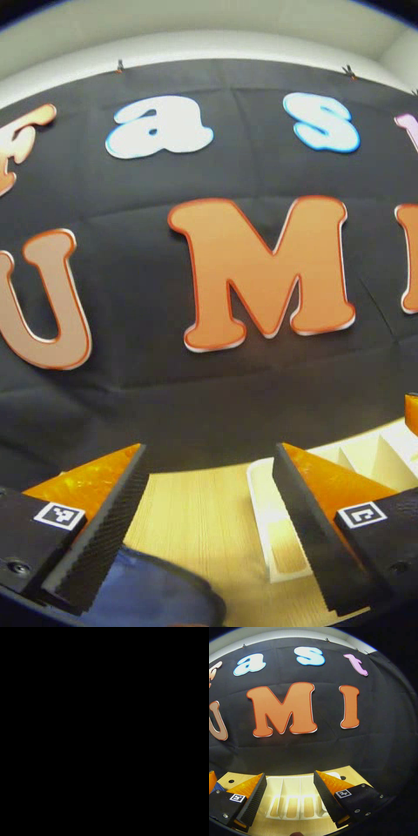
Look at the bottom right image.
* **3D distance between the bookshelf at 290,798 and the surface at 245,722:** 54 cm
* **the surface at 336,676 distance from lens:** 47 cm
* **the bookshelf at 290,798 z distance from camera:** 37 cm
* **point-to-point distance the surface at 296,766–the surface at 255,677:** 67 cm
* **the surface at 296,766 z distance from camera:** 58 cm
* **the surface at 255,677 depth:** 37 cm
